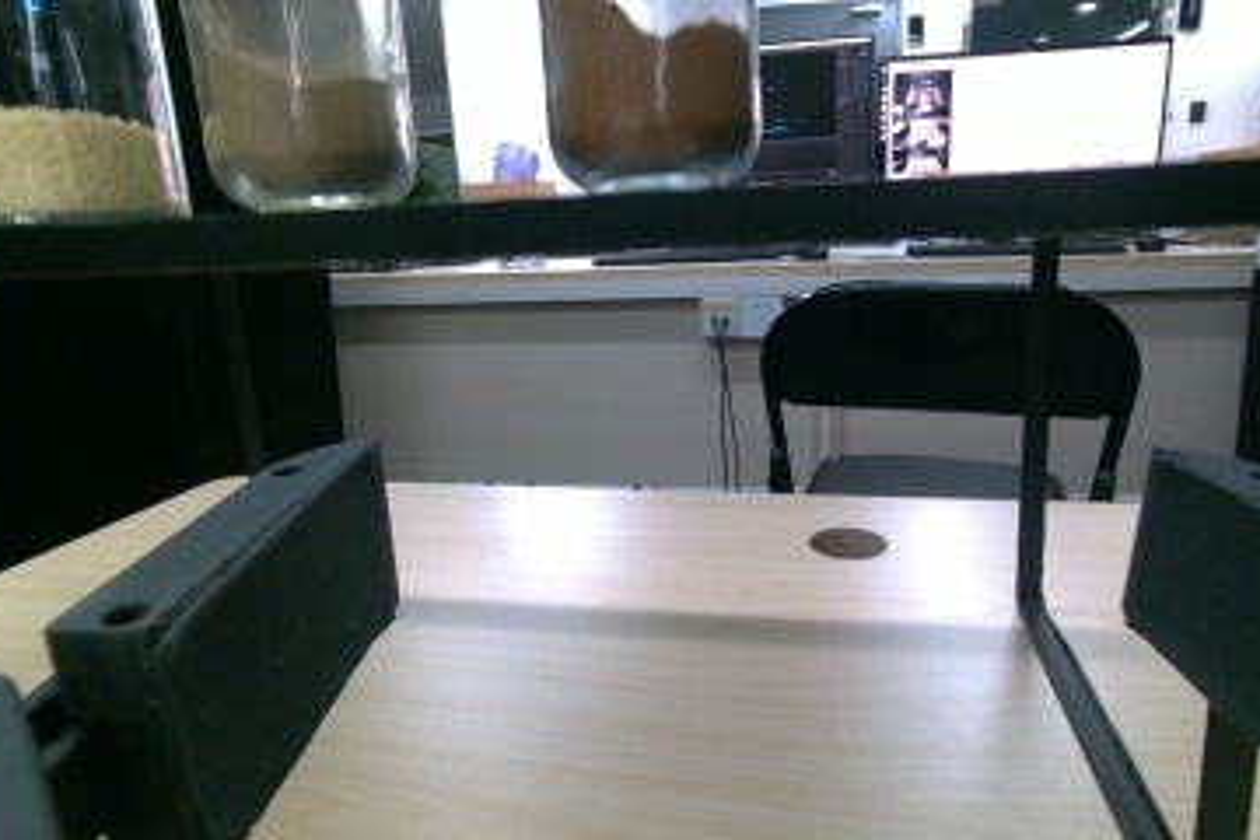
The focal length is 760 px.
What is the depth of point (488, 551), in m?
0.506
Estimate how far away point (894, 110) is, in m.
1.701
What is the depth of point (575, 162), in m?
0.204
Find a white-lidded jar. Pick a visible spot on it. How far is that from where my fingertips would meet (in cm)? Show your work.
Where the fingertips would meet: pixel (747, 461), depth ~ 11.2 cm
White-lidded jar: pixel (649, 61), depth ~ 18.8 cm
Forward = object depth - fingertip depth = 18.8 - 11.2 = 7.6 cm
Right of the fingertips ~ -1.8 cm
Down from the fingertips ~ -9.5 cm
Straight-line distance = sqrt(forward**2 + right**2 + down**2) = sqrt(7.6**2 + (-1.8)**2 + (-9.5)**2) = 12.3 cm
